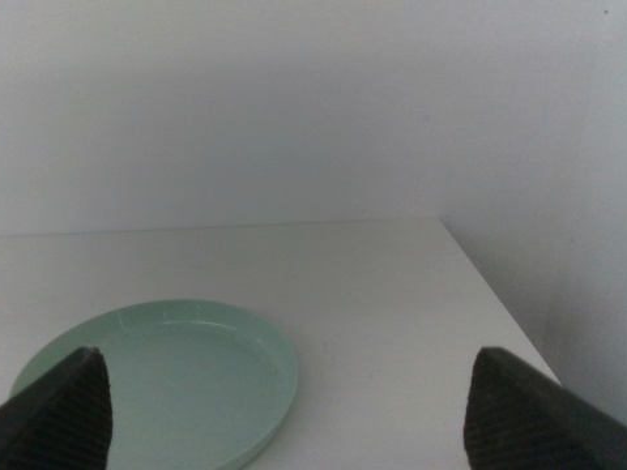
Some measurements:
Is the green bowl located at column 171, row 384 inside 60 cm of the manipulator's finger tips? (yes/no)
yes

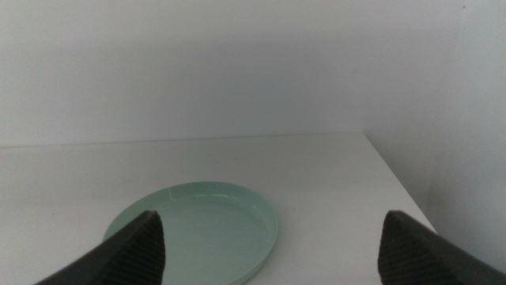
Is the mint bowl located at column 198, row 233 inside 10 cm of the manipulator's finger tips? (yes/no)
no

